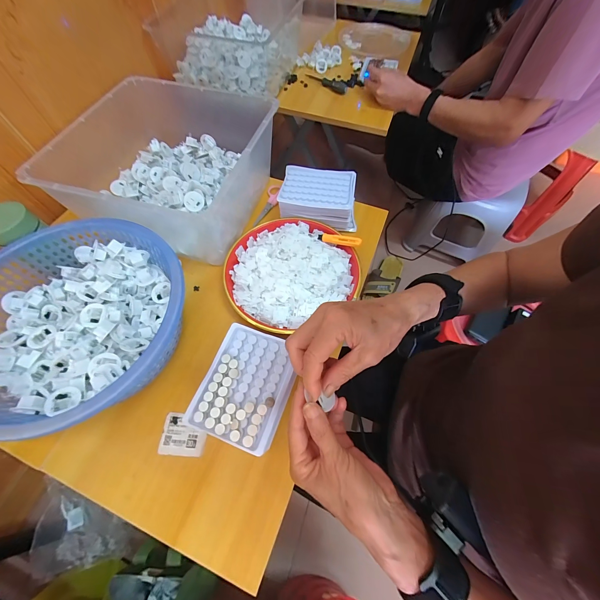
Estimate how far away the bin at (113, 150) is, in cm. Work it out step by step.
Opposite edges: (32, 155), (240, 234)
Real size: about 40.3 cm
Apparent size = sqrt((240 - 32)^2 + (234 - 155)^2) = 222 px
Focal length: about 270 px
Distance from the camera = focal length * real size / apparent size = 270 * 40.3 / 222 = 49.0 cm
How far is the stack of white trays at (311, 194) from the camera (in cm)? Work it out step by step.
Opposite edges: (277, 198), (354, 198)
Real size: about 14.8 cm
Apparent size = 354 - 277 = 77 px
Distance from the camera = focal length * real size / apparent size = 270 * 14.8 / 77 = 51.9 cm
